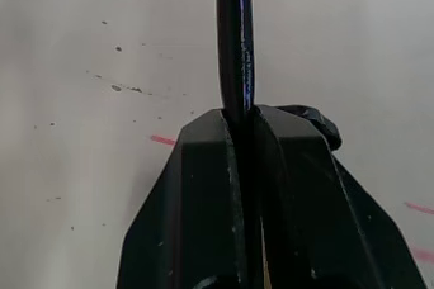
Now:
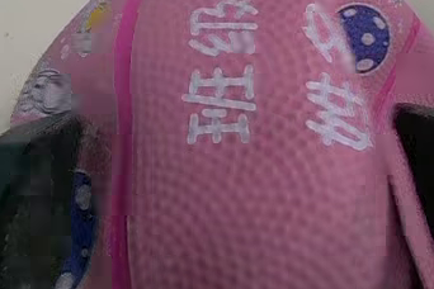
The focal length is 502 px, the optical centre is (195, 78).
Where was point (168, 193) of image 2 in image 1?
moved
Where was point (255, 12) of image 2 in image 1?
out of view
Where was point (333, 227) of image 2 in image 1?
moved
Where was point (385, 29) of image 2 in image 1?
moved
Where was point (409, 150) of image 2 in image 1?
on the gripper
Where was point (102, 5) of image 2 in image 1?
out of view
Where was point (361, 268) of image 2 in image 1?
moved
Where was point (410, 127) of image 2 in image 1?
on the gripper
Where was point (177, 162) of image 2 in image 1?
moved
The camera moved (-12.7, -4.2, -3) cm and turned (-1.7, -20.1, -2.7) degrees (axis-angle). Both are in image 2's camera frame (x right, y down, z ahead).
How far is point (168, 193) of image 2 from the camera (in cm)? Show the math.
Same point in image 1: it moved, so can't triangulate
Estimated depth ≈ 7.9 cm
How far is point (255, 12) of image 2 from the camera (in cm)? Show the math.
Same point in image 1: out of view, so can't triangulate
Estimated depth ≈ 8.9 cm
